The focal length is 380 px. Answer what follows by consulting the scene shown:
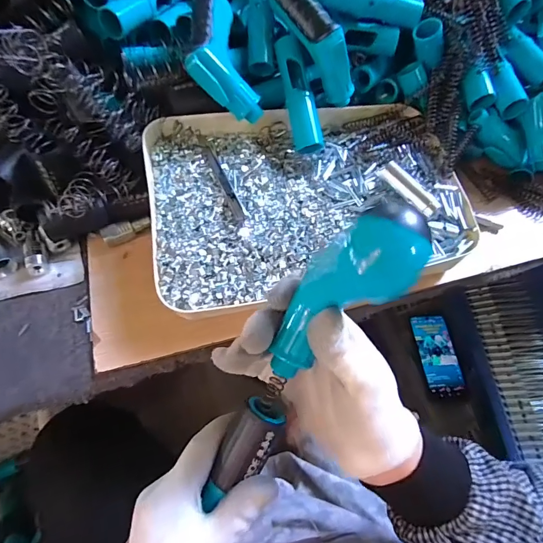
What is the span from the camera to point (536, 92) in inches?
16.65

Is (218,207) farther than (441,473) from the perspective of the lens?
Yes

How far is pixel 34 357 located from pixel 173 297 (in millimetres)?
152

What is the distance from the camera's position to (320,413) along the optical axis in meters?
0.254

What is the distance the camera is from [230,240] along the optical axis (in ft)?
1.187

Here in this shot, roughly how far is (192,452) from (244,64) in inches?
15.41

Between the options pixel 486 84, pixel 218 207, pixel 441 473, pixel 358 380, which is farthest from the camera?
pixel 486 84

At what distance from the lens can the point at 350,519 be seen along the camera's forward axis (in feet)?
1.309

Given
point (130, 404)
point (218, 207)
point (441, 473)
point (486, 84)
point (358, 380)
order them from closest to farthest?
point (358, 380), point (441, 473), point (218, 207), point (486, 84), point (130, 404)

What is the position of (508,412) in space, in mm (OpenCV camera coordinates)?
(364, 218, 564)

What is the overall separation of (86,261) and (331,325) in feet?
1.023

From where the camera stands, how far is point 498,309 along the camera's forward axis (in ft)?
2.097

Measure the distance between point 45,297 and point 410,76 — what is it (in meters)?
0.472

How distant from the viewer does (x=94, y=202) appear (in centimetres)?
39.8

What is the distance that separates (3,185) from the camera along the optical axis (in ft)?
1.279

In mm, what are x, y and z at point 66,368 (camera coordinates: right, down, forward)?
(-193, 92, 358)

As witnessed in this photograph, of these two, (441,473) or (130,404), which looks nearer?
(441,473)

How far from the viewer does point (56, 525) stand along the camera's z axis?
591mm

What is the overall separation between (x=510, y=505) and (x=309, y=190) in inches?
12.58

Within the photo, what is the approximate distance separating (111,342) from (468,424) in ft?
1.972

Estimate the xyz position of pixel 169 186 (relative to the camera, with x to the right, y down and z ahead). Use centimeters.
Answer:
(-10.5, -8.8, 39.8)

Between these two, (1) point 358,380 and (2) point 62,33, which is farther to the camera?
(2) point 62,33

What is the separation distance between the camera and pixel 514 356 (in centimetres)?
61.1
